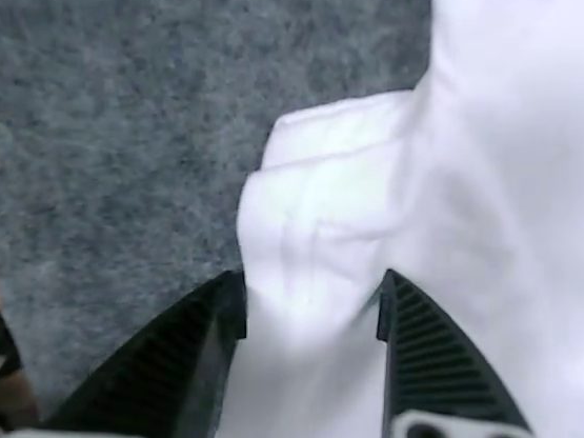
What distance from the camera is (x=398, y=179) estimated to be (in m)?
0.11

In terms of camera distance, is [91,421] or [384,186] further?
[384,186]

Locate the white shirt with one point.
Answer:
(515, 134)

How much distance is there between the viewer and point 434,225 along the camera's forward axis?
11.5 cm

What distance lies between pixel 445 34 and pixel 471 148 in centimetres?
2.5

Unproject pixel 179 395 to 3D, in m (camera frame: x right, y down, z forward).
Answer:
(-0.021, 0.033, 0.088)

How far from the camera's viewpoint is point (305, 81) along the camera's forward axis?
0.10 metres

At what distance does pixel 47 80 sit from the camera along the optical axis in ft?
0.31

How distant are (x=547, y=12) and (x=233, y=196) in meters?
0.07

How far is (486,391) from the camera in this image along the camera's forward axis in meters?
0.09

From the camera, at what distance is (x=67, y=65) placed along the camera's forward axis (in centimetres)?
9.4

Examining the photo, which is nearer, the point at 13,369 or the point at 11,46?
the point at 11,46

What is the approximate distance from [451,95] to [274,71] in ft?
0.12

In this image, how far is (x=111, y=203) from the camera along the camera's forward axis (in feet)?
0.35

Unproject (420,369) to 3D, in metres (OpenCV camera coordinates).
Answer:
(0.025, 0.029, 0.093)

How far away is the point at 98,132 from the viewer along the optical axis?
0.10m

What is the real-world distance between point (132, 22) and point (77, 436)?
74 millimetres
